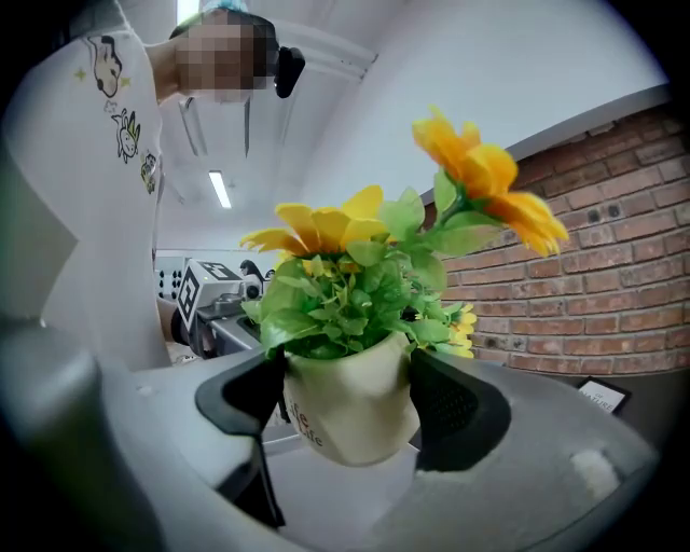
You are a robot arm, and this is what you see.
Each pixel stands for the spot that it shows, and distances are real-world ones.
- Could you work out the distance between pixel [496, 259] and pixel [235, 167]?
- around 3.21 m
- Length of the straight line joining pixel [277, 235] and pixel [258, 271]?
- around 2.15 m
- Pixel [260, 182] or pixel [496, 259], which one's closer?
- pixel [496, 259]
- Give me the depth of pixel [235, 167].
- around 2.05 m
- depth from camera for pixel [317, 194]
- around 1.75 m
